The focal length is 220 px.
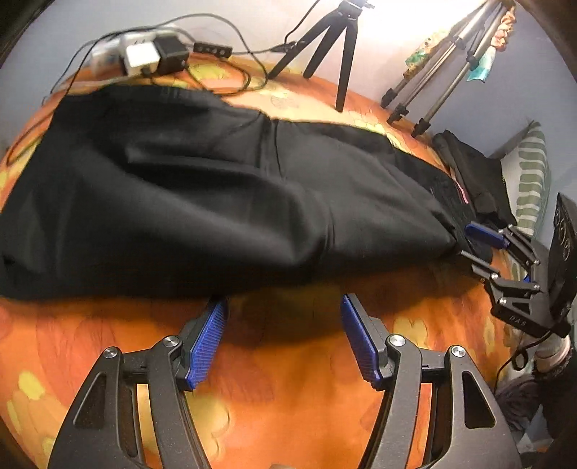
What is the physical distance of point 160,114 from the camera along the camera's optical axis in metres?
0.130

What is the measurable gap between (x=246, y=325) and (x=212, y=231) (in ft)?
0.221

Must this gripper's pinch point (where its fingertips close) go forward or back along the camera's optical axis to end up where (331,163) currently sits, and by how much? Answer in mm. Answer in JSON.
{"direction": "forward", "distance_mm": 65}

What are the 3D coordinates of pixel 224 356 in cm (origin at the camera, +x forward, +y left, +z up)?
(11.7, 3.6, -7.1)

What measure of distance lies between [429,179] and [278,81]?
290 millimetres

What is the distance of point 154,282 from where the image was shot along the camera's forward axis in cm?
10.4

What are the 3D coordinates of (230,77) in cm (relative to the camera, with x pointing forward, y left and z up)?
(25.8, 8.0, 23.9)

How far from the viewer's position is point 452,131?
0.463 m

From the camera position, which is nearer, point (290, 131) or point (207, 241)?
point (207, 241)

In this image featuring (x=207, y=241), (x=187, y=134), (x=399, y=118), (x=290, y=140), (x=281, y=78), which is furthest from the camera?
(x=399, y=118)

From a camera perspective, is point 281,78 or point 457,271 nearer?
point 457,271

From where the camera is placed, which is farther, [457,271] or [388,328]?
[457,271]

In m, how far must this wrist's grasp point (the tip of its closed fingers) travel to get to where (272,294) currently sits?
0.018

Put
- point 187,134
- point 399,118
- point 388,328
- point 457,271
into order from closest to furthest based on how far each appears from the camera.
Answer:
point 187,134
point 388,328
point 457,271
point 399,118

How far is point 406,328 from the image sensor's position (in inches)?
6.73

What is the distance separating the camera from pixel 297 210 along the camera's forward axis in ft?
0.383

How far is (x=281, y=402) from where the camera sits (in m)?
0.114

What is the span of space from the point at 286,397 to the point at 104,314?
0.423ft

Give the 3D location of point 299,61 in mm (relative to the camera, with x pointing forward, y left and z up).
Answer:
(326, -28, 342)

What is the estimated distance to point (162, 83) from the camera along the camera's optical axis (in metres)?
0.211

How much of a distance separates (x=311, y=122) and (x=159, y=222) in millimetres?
211

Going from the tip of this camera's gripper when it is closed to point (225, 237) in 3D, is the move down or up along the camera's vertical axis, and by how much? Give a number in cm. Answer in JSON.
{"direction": "up", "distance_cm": 3.5}

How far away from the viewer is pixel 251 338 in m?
0.129

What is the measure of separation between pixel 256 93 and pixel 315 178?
0.173 meters

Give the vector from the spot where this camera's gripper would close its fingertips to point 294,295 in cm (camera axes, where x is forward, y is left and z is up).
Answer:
(2.1, -0.7, -0.5)

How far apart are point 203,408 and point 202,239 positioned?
0.332 feet

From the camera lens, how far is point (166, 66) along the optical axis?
20.9cm
